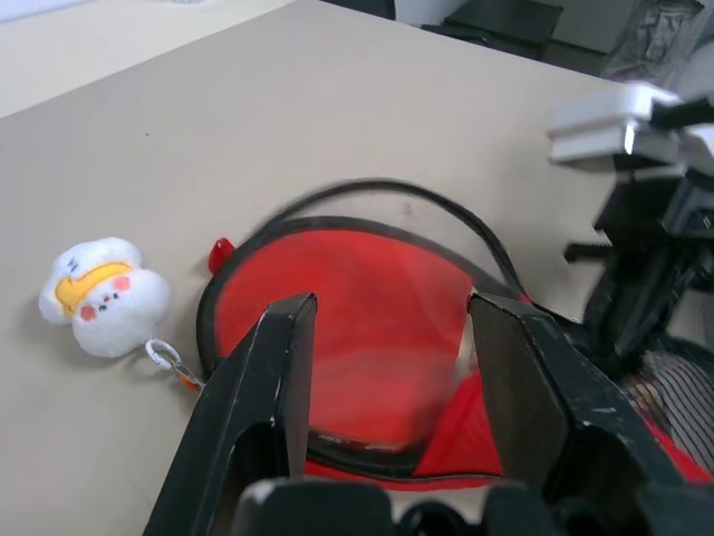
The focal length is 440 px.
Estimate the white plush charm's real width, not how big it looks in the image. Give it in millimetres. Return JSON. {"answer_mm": 65}
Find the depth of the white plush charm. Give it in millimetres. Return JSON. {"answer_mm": 214}
